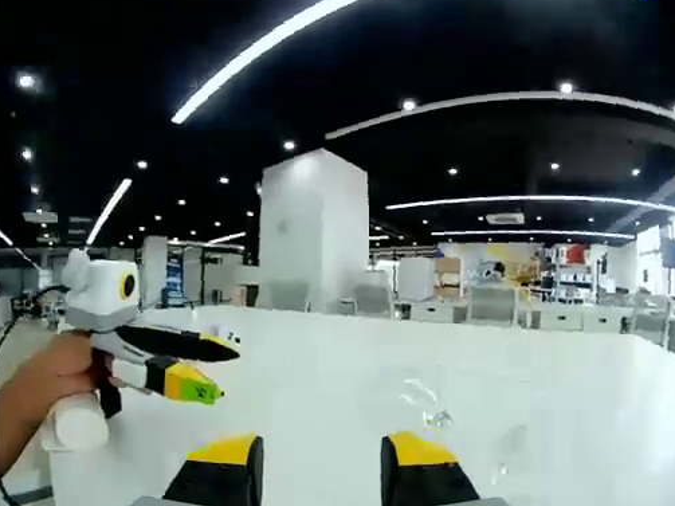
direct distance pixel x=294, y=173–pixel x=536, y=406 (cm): 338
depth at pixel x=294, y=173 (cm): 335
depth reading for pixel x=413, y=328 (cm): 99
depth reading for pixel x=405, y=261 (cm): 259
